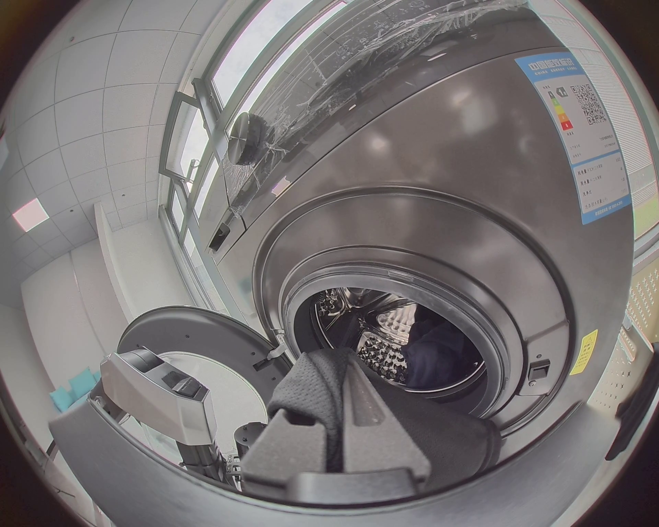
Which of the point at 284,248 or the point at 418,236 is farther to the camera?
the point at 284,248

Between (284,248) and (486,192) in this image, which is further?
(284,248)

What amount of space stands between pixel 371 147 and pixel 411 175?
0.033m

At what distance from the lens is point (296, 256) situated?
208 millimetres

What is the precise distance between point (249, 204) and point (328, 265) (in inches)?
4.82

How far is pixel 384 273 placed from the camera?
14.8cm

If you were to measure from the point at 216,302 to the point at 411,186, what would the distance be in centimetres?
350.5

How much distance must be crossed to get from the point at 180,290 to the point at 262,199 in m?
3.748

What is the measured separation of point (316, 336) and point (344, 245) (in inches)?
9.65

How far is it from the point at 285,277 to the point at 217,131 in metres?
1.847

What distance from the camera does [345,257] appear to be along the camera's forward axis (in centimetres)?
17.0

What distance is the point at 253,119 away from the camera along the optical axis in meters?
0.145

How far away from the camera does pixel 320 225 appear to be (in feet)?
0.551

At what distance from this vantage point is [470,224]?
0.317ft

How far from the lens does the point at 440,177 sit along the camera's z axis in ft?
0.307

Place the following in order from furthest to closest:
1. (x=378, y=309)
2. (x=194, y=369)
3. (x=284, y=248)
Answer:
(x=378, y=309)
(x=194, y=369)
(x=284, y=248)

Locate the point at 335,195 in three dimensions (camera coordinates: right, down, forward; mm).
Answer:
(5, -55, 140)

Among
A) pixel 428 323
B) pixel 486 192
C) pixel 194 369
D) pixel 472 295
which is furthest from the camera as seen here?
pixel 428 323

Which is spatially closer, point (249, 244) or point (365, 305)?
point (249, 244)

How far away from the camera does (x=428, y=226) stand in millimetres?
115

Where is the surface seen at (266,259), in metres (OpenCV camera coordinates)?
(-0.088, -0.004, 0.238)

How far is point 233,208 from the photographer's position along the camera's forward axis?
0.216 metres

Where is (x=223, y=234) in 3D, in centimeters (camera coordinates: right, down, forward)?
(-17.8, -4.9, 27.1)
